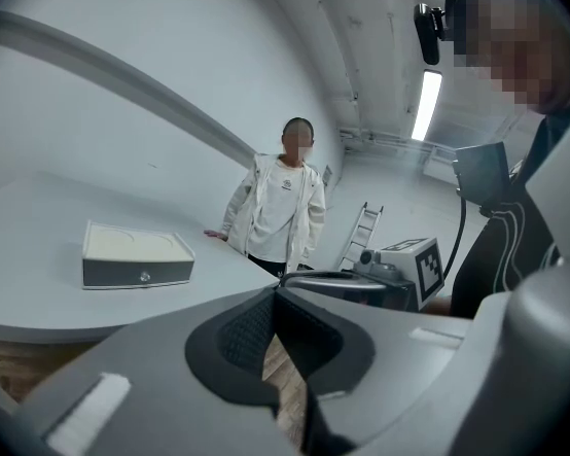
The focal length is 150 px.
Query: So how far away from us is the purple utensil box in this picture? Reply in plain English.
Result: I can't tell, because I don't see any purple utensil box.
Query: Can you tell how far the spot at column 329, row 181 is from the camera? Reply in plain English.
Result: The distance from the camera to the spot at column 329, row 181 is 286.7 centimeters.
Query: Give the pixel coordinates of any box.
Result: column 137, row 257
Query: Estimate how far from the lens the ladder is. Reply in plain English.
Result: The range from the camera to the ladder is 280.4 centimeters.
